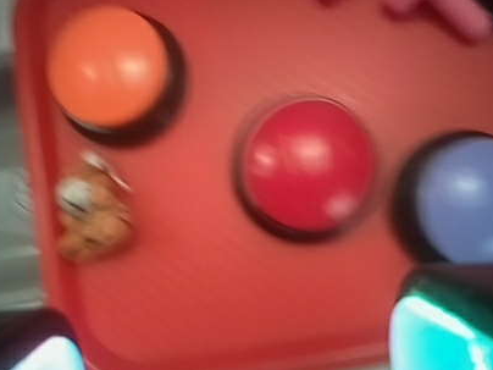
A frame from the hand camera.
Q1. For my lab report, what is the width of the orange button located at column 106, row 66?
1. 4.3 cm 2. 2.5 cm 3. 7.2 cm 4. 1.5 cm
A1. 3

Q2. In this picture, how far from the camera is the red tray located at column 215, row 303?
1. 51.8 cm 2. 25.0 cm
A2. 2

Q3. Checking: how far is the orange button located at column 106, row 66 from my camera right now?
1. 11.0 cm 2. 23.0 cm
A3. 2

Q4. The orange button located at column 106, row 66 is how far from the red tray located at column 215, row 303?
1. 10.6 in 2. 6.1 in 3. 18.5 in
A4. 2

